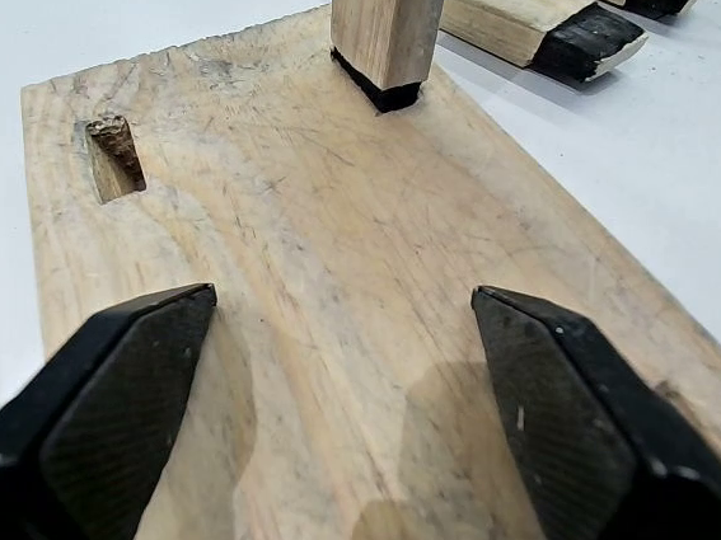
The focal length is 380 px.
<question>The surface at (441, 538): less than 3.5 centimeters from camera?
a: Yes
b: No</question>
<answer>b</answer>
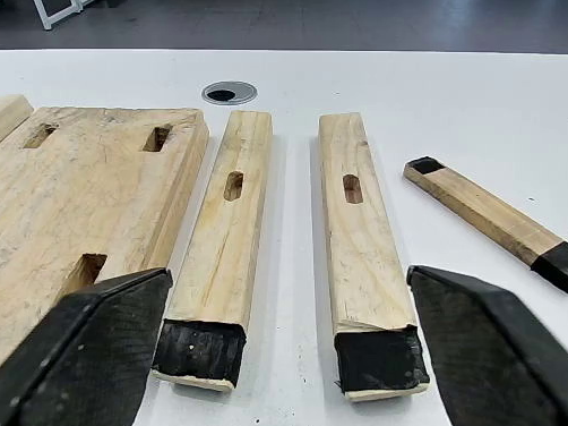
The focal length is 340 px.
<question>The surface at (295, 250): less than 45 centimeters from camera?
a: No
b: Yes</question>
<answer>b</answer>
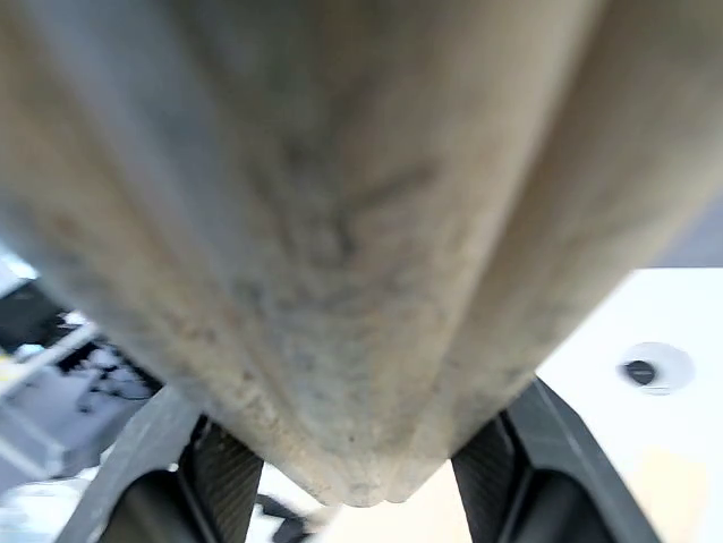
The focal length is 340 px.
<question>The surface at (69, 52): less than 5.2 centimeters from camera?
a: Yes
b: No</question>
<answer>a</answer>
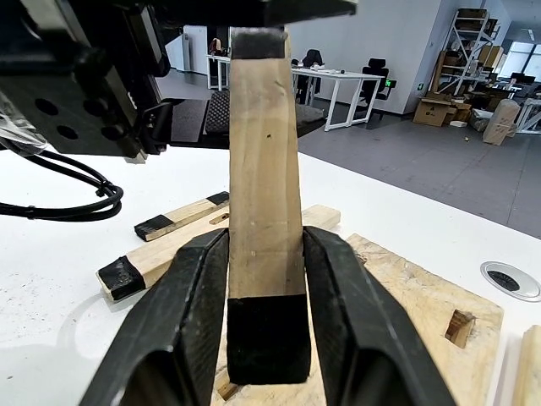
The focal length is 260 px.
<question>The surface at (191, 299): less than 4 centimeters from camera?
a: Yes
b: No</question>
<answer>b</answer>
